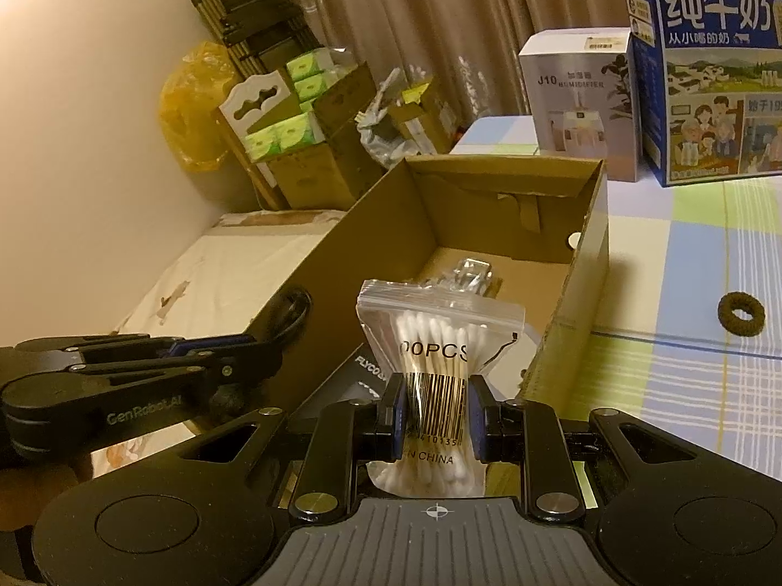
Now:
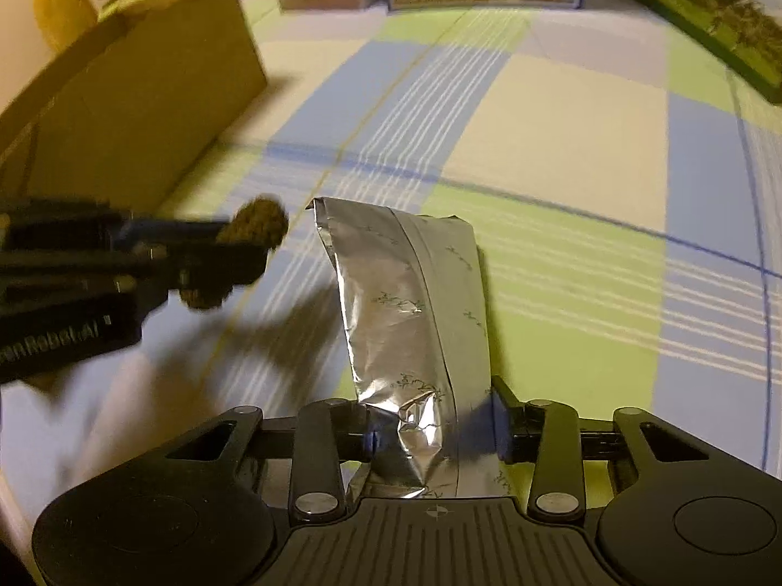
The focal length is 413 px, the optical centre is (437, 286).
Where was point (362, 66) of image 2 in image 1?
[687, 252]
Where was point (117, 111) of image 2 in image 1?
[572, 316]
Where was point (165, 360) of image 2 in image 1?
hidden
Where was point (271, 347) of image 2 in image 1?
hidden
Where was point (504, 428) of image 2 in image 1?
on the gripper
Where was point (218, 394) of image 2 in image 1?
hidden
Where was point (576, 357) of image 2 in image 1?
out of view
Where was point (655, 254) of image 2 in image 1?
out of view
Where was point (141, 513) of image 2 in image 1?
on the gripper
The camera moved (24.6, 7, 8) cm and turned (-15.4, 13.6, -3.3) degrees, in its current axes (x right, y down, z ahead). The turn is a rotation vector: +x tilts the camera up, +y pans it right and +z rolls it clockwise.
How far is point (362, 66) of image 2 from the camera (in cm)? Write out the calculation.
Same point in image 1: (687, 252)
Lens distortion: too large to triangulate
Depth ≈ 33.4 cm
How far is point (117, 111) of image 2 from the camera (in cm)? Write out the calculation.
Same point in image 1: (572, 316)
Lens distortion: too large to triangulate
Depth ≈ 19.9 cm
